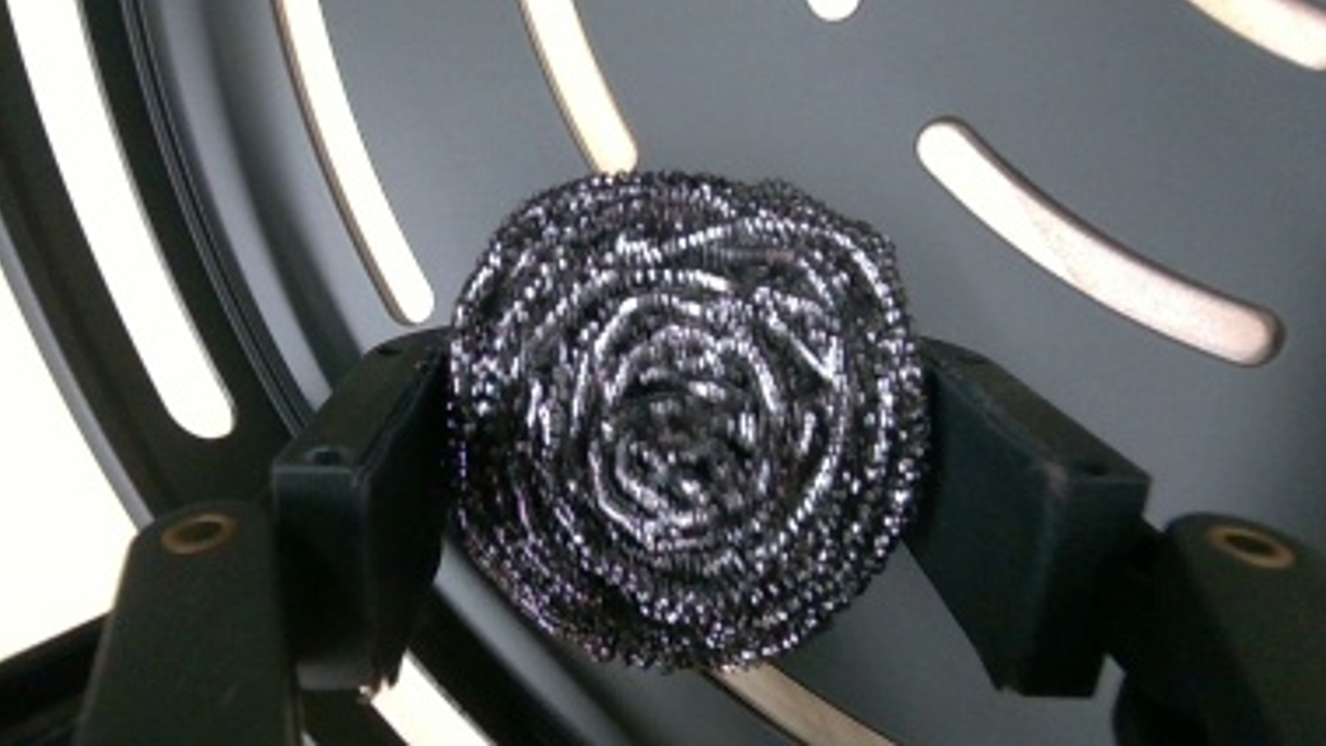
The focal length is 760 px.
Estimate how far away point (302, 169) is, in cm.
12.9
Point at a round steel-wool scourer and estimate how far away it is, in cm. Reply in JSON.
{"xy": [690, 432], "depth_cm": 6.7}
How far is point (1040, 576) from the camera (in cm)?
6.4
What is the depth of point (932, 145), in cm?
11.4
